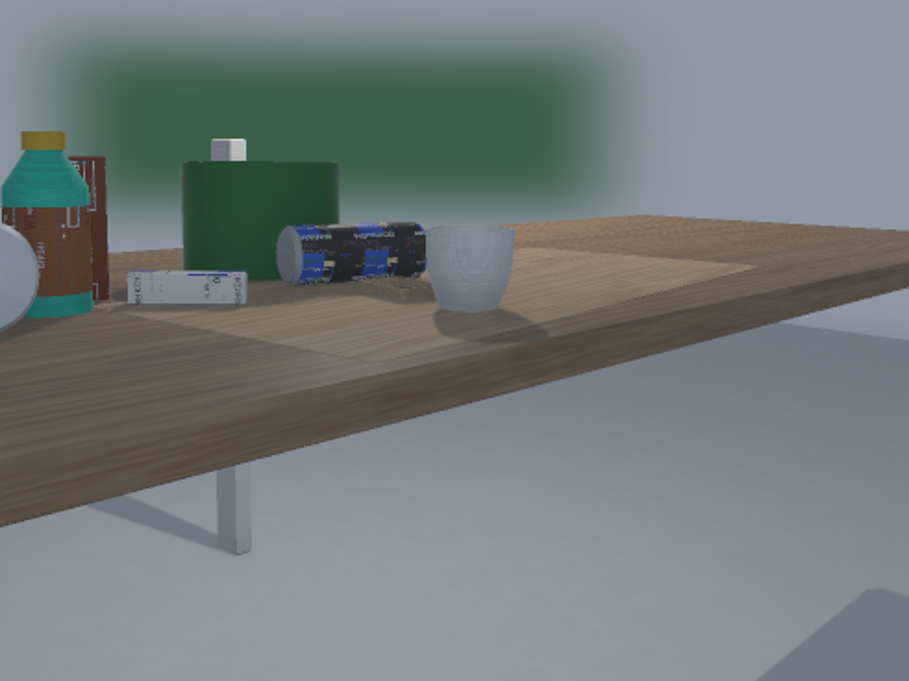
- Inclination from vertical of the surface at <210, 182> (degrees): 0
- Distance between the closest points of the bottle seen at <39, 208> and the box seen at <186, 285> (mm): 27
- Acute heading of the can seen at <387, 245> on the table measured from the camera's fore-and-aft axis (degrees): 58
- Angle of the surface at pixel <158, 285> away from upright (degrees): 0
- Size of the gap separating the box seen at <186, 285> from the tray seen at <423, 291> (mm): 99
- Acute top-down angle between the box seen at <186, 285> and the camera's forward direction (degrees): 84
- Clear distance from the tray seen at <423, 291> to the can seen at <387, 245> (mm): 29
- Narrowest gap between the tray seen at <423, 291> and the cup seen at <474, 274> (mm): 21
